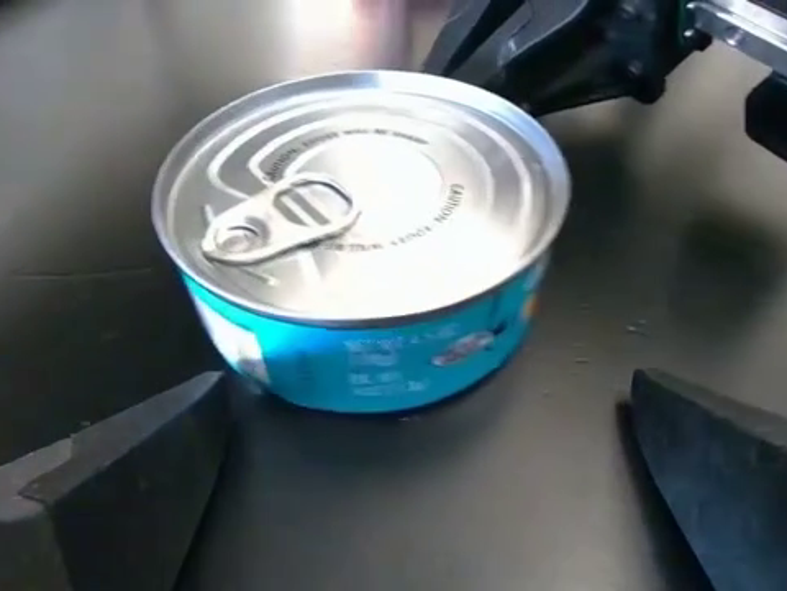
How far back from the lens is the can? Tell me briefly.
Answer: Around 0.098 meters.
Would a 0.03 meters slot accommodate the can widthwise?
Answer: No.
